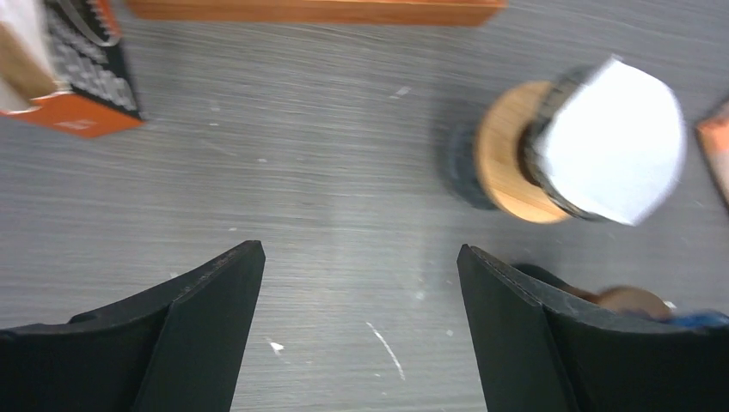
Who's farther from the camera here, the spot at (567, 314) or the spot at (395, 347)?
=> the spot at (395, 347)
Relative to the spot at (497, 128), how far back does the spot at (454, 393) sit in cm?
=> 12.0 centimeters
Find the distance between the spot at (173, 295) and the camera. Measure in cm.
=> 9.0 centimeters
Camera-wise, the spot at (695, 93) or the spot at (626, 112), which is closer?
=> the spot at (626, 112)
Estimate the true distance between the spot at (395, 347) and the spot at (173, 295). Measure in cm.
=> 35.0 centimeters
Can you estimate how far the spot at (626, 112) is from the spot at (695, 93) in cm?
=> 37.3 centimeters
